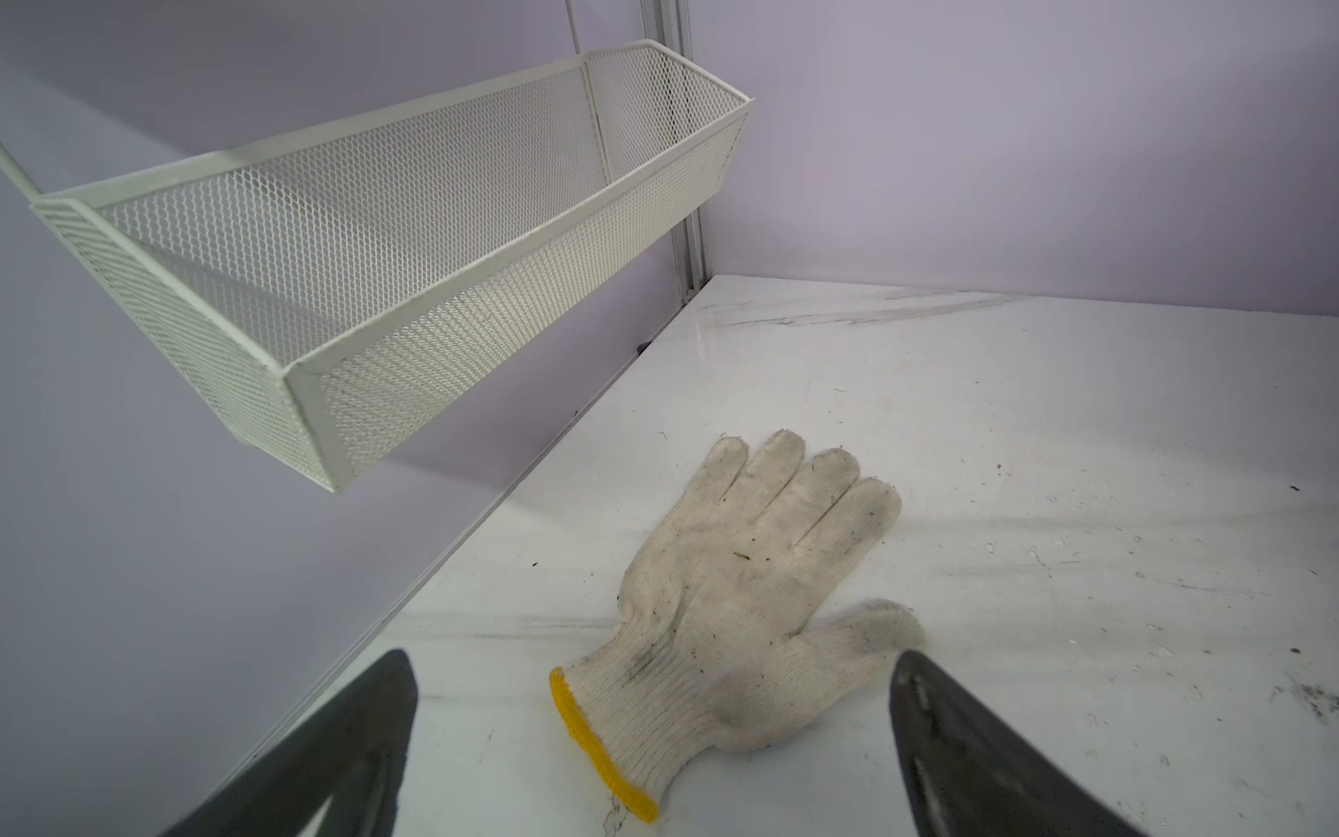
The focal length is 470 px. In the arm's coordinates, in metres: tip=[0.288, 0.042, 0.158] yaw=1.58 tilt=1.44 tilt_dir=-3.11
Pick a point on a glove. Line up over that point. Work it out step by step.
Glove: at (713, 669)
Where the gripper would land: below the image
Error right in the image ≈ 0.009 m
Error up in the image ≈ 0.071 m
Image right, in the arm's axes = (cos(yaw), sin(yaw)) = (cos(1.58), sin(1.58)) = (-0.009, 1.000)
Image up, in the arm's axes = (-sin(yaw), cos(yaw)) = (-1.000, -0.009)
Move = error right × image right + error up × image up = 0.009 × (-0.009, 1.000) + 0.071 × (-1.000, -0.009) = (-0.071, 0.008) m
New position = tip + move = (0.288, 0.042) + (-0.071, 0.008) = (0.217, 0.050) m
Distance to move = √((-0.071)² + 0.008²) = 0.071 m
Lined up before moving (within 0.02 m)? 0.071 ≥ 0.02, so no
